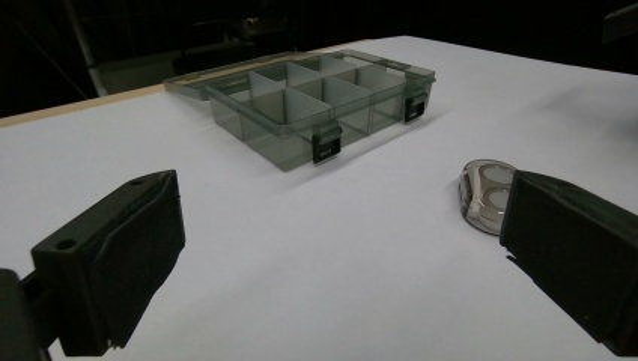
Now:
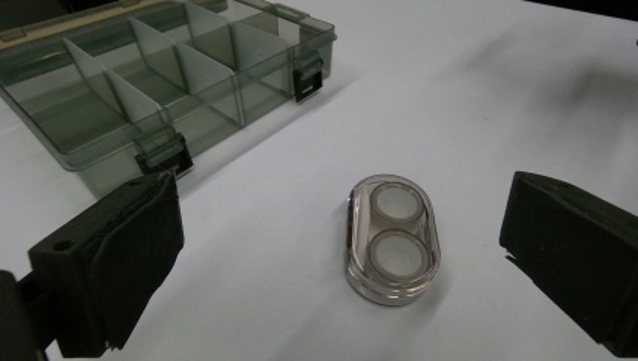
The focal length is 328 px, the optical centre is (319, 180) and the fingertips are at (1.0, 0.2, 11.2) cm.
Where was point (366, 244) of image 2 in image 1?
[482, 194]
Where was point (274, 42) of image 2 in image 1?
[392, 79]
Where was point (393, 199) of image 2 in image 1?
[495, 173]
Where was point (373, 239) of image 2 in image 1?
[486, 192]
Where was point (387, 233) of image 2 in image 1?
[495, 190]
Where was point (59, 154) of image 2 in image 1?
[275, 124]
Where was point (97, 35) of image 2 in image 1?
[264, 72]
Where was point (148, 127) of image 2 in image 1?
[320, 119]
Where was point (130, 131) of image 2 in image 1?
[314, 118]
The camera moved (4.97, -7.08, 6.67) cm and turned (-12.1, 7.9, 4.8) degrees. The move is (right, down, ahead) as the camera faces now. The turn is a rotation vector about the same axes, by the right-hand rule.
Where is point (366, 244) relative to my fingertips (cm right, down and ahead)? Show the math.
Same point in image 1: (482, 194)
Lens distortion: small
Corrected for the turn = (482, 194) rotated by (12.1, -7.9, -4.8) degrees = (429, 114)
Shift in y = 114 − 244 = -130 px
Pixels from centre = 114 − 180 = -66 px
Depth = (focal length × move down − pixels from centre × move ahead) / shift = (328 × (-7.08) − (-66) × 6.67) / (-130) = (-2322.24 − (-440.22)) / (-130) = -1882.02 / (-130) = 14.5 cm
Right of the camera = (x − centre x) × depth / focal length = (366 − 319) × 14.5 / 328 = 2.1 cm
Down from the camera = (y − centre y) × depth / focal length = (244 − 180) × 14.5 / 328 = 2.8 cm
From the fingertips = (right, down, depth) − fingertips = (2.1, 2.8, 14.5) − (1.0, 0.2, 11.2) = (1.1, 2.6, 3.3) cm
Between the fingers? no
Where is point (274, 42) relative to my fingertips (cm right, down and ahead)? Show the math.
Same point in image 1: (392, 79)
Lens distortion: small
Corrected for the turn = (392, 79) rotated by (12.1, -7.9, -4.8) degrees = (338, -5)
Shift in x = 338 − 274 = 64 px
Pixels from centre = 338 − 319 = 19 px
Depth = (focal length × move right − pixels from centre × move ahead) / shift = (328 × 4.97 − 19 × 6.67) / 64 = (1630.16 − 126.73) / 64 = 1503.43 / 64 = 23.5 cm
Right of the camera = (x − centre x) × depth / focal length = (274 − 319) × 23.5 / 328 = -3.2 cm
Down from the camera = (y − centre y) × depth / focal length = (42 − 180) × 23.5 / 328 = -9.9 cm
From the fingertips = (right, down, depth) − fingertips = (-3.2, -9.9, 23.5) − (1.0, 0.2, 11.2) = (-4.2, -10.1, 12.3) cm
Between the fingers? no
